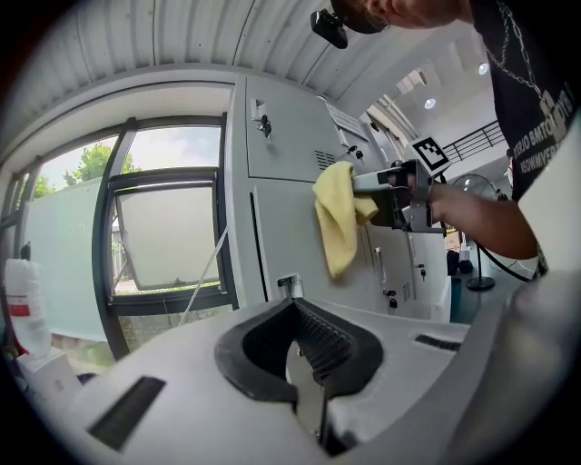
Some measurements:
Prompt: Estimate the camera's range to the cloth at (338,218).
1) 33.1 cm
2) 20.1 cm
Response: 2)

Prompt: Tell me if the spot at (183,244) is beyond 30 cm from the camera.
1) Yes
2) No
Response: 1)

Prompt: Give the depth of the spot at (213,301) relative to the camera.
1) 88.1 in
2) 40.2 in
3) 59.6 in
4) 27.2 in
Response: 4)

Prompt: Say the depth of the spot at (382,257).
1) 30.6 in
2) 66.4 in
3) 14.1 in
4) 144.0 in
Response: 3)

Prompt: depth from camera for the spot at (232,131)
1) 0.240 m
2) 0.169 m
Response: 1)

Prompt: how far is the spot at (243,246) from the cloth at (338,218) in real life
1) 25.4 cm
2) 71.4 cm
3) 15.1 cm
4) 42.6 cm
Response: 3)

